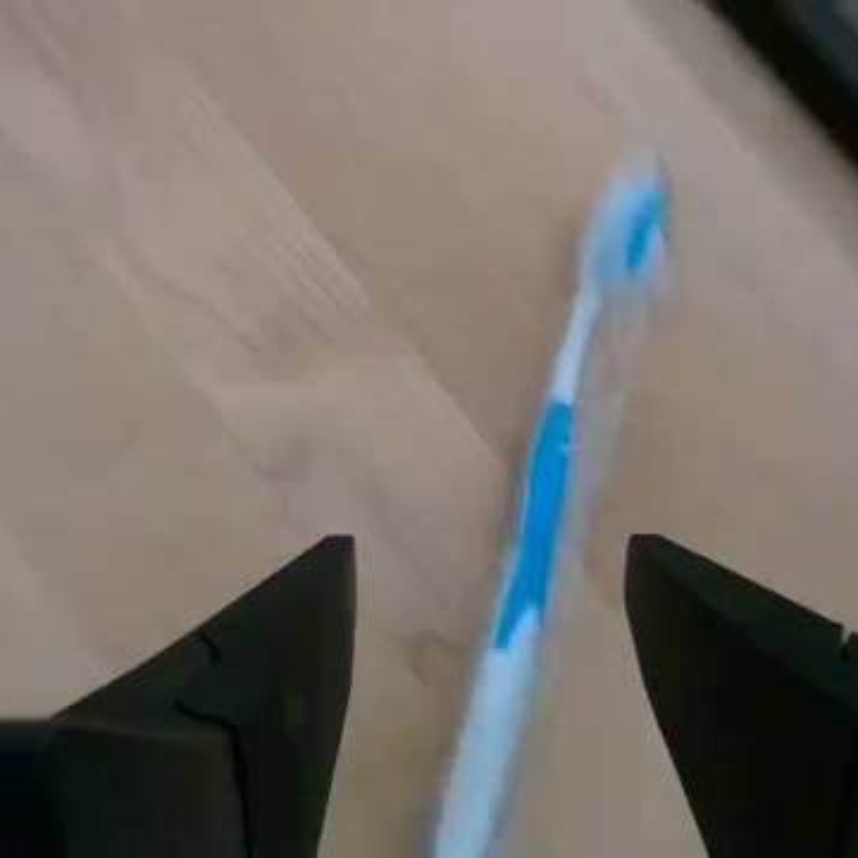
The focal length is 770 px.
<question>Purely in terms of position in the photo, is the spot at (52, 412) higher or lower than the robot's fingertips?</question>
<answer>Higher.</answer>
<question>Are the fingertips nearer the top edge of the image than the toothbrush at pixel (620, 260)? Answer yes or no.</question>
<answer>No.</answer>
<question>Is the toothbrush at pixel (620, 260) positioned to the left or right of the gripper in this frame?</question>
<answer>right</answer>
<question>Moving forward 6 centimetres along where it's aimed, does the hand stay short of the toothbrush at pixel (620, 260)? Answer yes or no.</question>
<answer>Yes.</answer>
